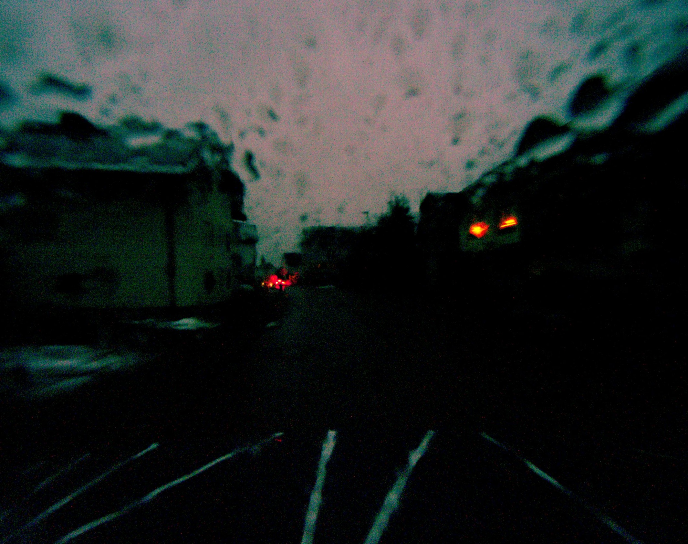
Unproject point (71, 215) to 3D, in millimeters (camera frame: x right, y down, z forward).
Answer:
(-10975, -2245, 11467)

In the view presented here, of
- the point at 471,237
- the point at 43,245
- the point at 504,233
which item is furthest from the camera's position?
the point at 471,237

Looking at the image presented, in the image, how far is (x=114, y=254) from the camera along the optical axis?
11761 mm

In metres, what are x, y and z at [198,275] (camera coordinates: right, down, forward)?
(-6.52, 0.15, 12.91)

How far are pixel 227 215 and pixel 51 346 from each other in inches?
530

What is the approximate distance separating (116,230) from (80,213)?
146cm

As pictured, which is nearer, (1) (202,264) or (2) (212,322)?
(2) (212,322)

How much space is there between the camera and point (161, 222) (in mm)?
12096

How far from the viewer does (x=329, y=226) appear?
73.7 m

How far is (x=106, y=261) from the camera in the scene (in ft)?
38.6

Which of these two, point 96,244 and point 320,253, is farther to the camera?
point 320,253

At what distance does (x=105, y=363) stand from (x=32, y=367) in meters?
1.30

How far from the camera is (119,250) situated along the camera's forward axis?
11.8 meters

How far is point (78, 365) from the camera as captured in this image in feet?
18.4

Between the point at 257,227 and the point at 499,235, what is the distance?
94.0ft

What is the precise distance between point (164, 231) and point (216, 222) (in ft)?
14.9

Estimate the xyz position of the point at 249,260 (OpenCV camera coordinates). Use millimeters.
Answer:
(-10475, -1216, 32039)

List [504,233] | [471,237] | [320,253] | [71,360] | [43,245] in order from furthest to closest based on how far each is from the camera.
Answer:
[320,253]
[471,237]
[504,233]
[43,245]
[71,360]

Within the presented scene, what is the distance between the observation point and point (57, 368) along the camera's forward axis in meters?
5.37

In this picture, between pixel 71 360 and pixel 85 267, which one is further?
pixel 85 267

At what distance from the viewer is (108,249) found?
462 inches

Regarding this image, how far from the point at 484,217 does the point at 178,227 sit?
52.4 ft

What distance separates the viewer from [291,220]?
6982 centimetres
